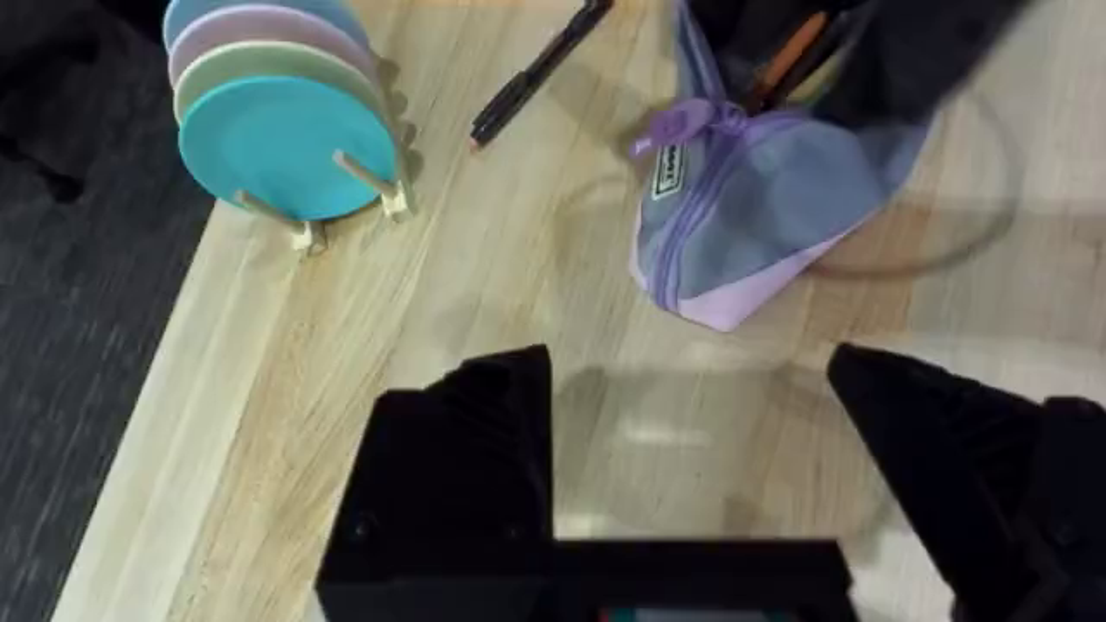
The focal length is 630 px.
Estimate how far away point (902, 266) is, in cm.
32.6
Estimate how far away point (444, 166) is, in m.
0.411
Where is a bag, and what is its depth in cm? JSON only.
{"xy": [773, 180], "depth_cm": 26.9}
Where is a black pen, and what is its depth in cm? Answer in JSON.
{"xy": [524, 85], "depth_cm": 40.1}
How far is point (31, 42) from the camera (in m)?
1.868
